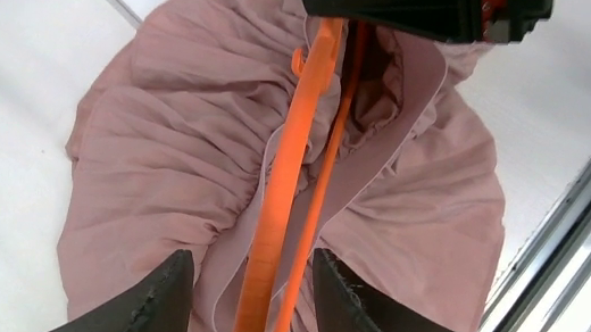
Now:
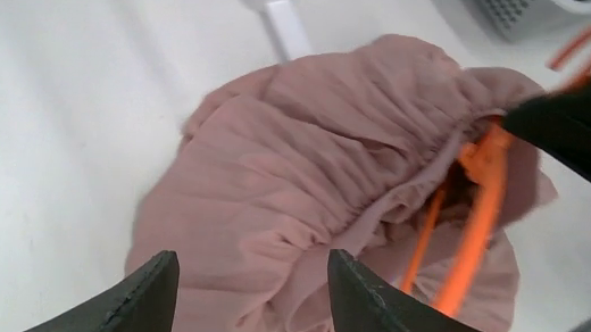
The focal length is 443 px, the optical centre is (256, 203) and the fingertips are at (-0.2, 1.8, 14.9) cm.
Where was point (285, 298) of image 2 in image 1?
[205, 304]
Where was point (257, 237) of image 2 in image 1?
[150, 252]
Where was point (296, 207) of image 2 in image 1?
[185, 198]
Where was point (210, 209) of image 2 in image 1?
[106, 236]
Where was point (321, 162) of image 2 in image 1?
[198, 133]
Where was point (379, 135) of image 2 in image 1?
[252, 72]
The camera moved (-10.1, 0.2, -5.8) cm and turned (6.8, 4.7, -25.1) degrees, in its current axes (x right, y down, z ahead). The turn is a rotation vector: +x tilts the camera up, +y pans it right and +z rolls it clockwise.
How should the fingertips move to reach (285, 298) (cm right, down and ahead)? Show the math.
In image 1: (205, 304)
Lens distortion: small
Corrected for the turn = (205, 304) rotated by (-6.8, -4.7, 25.1) degrees = (115, 320)
Disparity in x = 115 - 285 = -170 px
Pixels from centre = 115 - 256 = -141 px
Depth = (focal length * move right - pixels from centre * move ahead) / disparity = (443 * (-10.1) - (-141) * (-5.8)) / (-170) = (-4474.3 - 817.8) / (-170) = -5292.1 / (-170) = 31.1 cm
Right of the camera = (x - centre x) * depth / focal length = (285 - 256) * 31.1 / 443 = 2.0 cm
Down from the camera = (y - centre y) * depth / focal length = (298 - 203) * 31.1 / 443 = 6.7 cm
From the fingertips = (right, down, depth) - fingertips = (2.0, 6.7, 31.1) - (-0.2, 1.8, 14.9) = (2.2, 4.9, 16.2) cm
Would closing now pinch that exact spot? no
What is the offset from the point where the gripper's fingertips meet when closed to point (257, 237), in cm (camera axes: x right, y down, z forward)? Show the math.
In image 1: (150, 252)
Lens distortion: small
Corrected for the turn = (150, 252) rotated by (-6.8, -4.7, 25.1) degrees = (87, 246)
Disparity in x = 87 - 257 = -170 px
Pixels from centre = 87 - 256 = -169 px
Depth = (focal length * move right - pixels from centre * move ahead) / disparity = (443 * (-10.1) - (-169) * (-5.8)) / (-170) = (-4474.3 - 980.2) / (-170) = -5454.5 / (-170) = 32.1 cm
Right of the camera = (x - centre x) * depth / focal length = (257 - 256) * 32.1 / 443 = 0.1 cm
Down from the camera = (y - centre y) * depth / focal length = (237 - 203) * 32.1 / 443 = 2.5 cm
From the fingertips = (right, down, depth) - fingertips = (0.1, 2.5, 32.1) - (-0.2, 1.8, 14.9) = (0.3, 0.7, 17.2) cm
Would closing now pinch that exact spot? no
